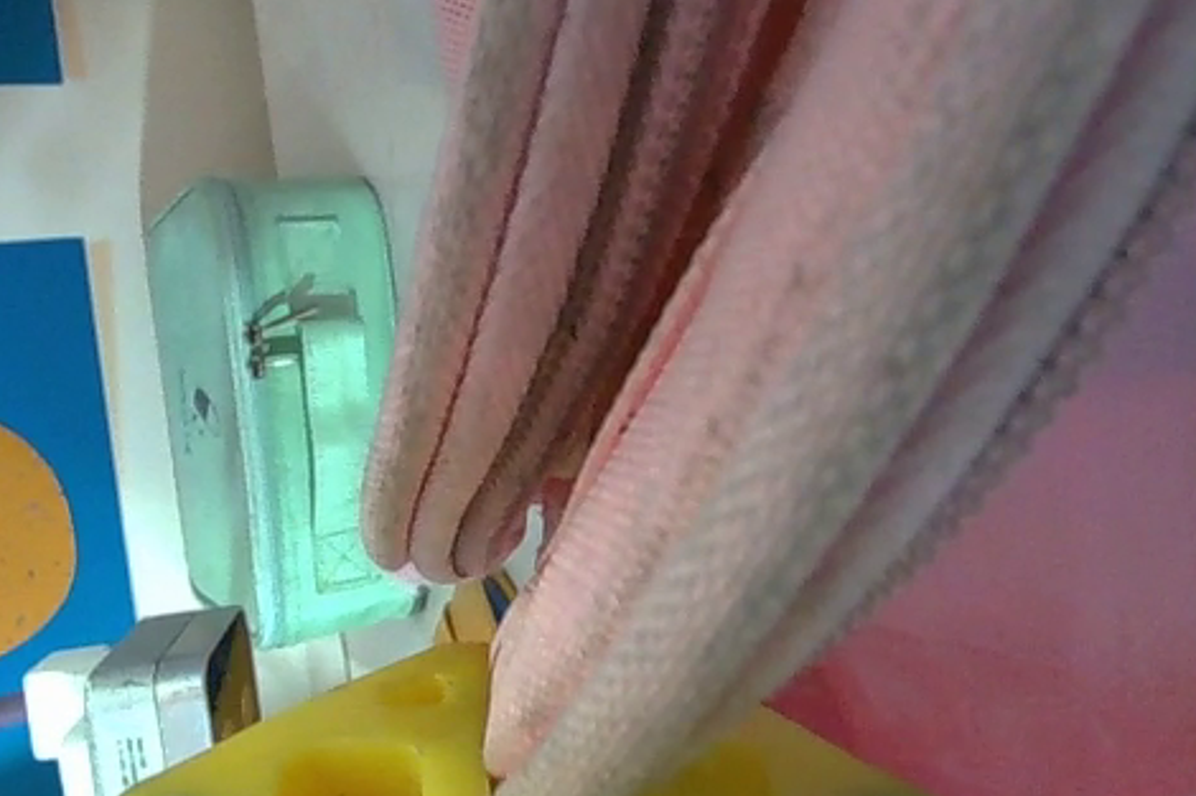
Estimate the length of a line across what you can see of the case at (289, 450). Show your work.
Real span: about 23.8 cm
Edges: (260, 183), (311, 638)
Span in pixels = sqrt((311 - 260)^2 + (638 - 183)^2) = 458 px
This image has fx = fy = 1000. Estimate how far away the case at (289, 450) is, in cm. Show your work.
Depth = focal length * real span / span in pixels = 1000 * 23.8 / 458 = 52.0 cm
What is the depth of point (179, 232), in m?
0.571
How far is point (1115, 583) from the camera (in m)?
0.201
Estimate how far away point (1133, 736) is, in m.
0.200
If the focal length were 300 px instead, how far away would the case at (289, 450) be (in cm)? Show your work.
Depth = focal length * real span / span in pixels = 300 * 23.8 / 458 = 15.6 cm
